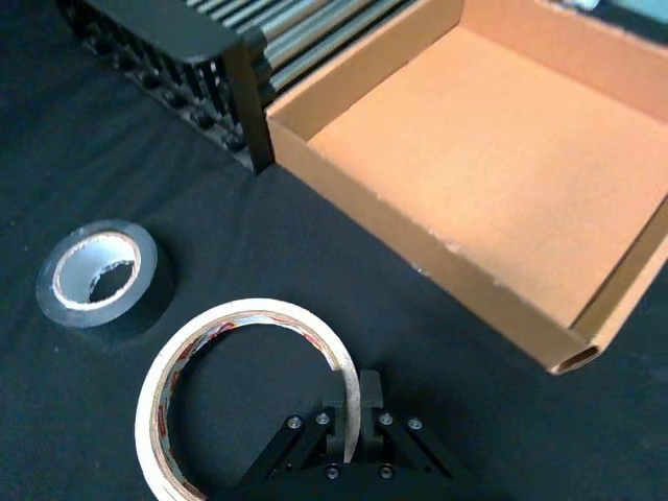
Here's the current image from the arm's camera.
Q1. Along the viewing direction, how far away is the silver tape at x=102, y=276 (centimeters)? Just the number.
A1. 22.6

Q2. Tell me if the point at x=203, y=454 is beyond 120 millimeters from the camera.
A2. Yes.

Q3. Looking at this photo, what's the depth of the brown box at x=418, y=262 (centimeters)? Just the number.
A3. 21.7

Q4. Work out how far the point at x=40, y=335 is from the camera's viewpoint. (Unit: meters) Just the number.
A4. 0.210

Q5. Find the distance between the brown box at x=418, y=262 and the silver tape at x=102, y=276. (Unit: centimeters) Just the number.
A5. 17.3

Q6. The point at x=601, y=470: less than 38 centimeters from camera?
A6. Yes.

